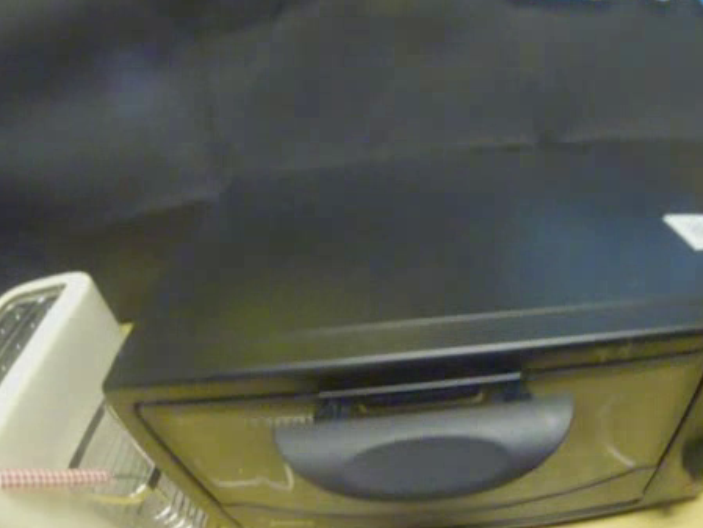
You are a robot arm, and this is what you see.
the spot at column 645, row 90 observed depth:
0.452 m.
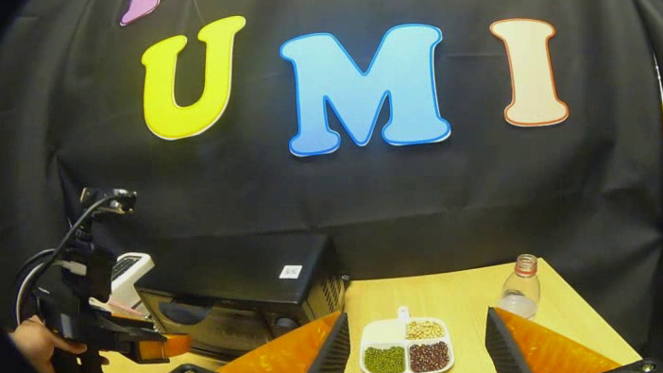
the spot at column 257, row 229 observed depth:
0.685 m.
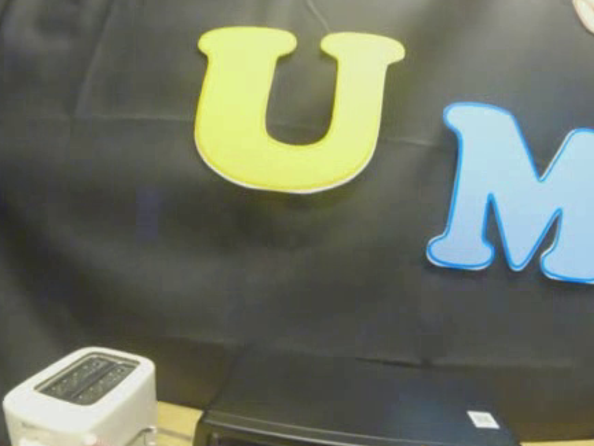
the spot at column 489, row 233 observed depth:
0.686 m.
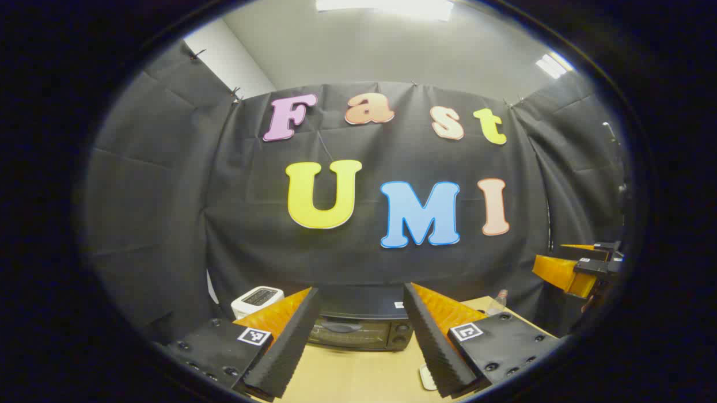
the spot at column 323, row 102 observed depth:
0.858 m.
